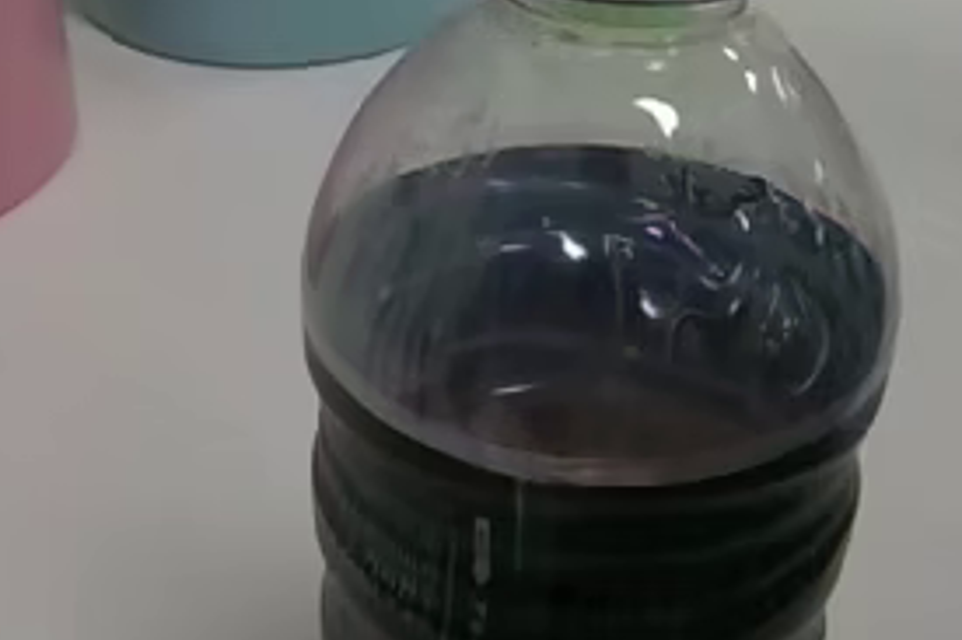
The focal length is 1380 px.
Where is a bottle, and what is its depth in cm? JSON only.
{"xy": [599, 344], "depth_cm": 13.4}
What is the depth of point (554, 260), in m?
0.13
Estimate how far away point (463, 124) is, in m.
0.14
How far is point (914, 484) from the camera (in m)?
0.31
